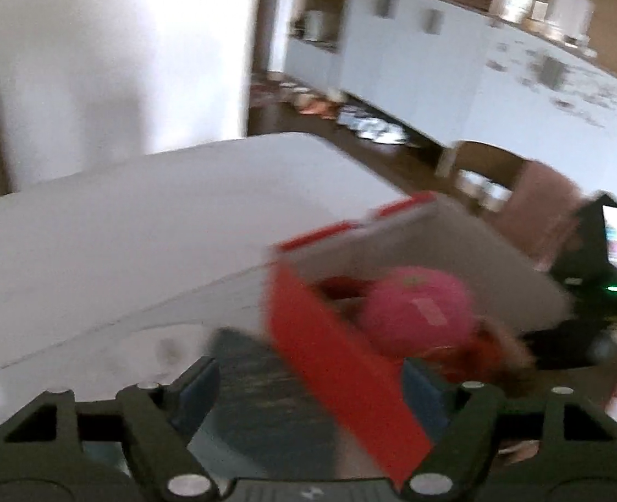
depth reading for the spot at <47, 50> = 886 mm
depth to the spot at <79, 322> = 362 mm
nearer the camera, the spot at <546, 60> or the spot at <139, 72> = The spot at <139, 72>
